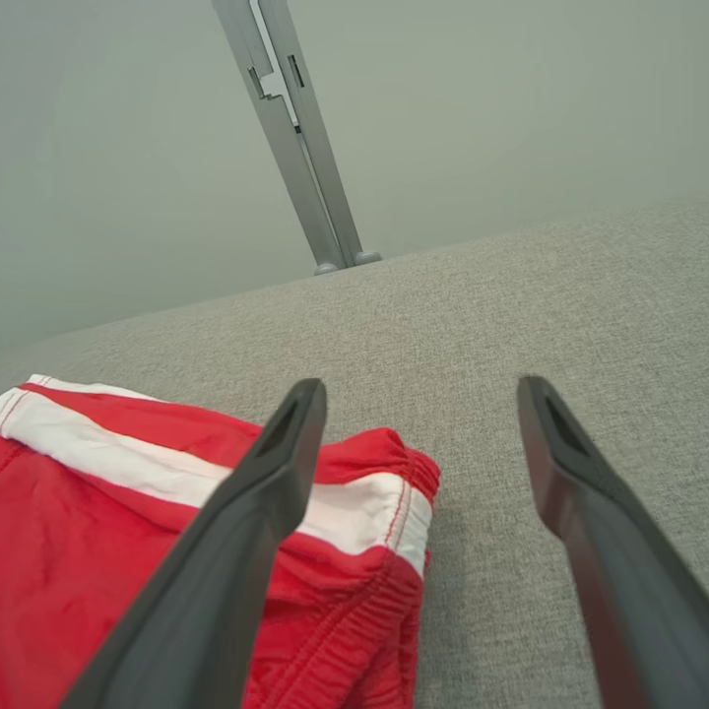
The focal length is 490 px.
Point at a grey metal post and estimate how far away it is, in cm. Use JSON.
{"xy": [296, 138], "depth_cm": 58.4}
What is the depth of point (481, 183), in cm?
63.5
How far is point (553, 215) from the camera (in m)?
0.67
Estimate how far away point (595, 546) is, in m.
0.07
